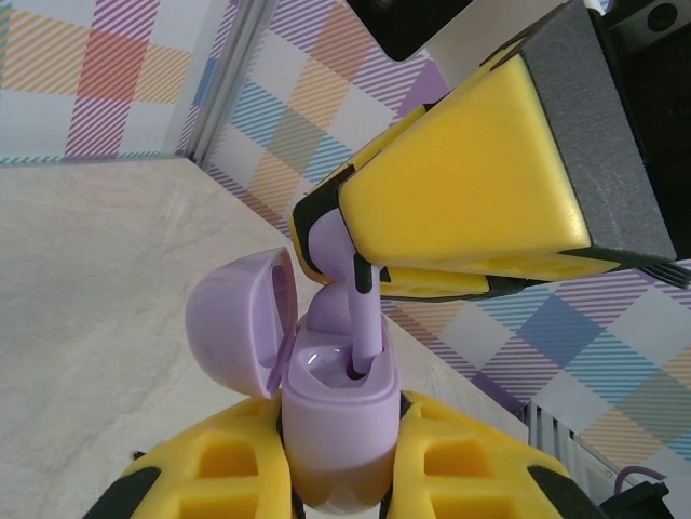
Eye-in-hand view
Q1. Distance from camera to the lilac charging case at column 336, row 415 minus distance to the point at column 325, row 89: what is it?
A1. -63.7 cm

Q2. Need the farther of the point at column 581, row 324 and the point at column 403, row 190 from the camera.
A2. the point at column 581, row 324

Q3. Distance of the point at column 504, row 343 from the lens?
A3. 67.8 cm

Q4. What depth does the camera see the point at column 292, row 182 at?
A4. 76.6 cm

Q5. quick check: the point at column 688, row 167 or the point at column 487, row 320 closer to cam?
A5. the point at column 688, row 167

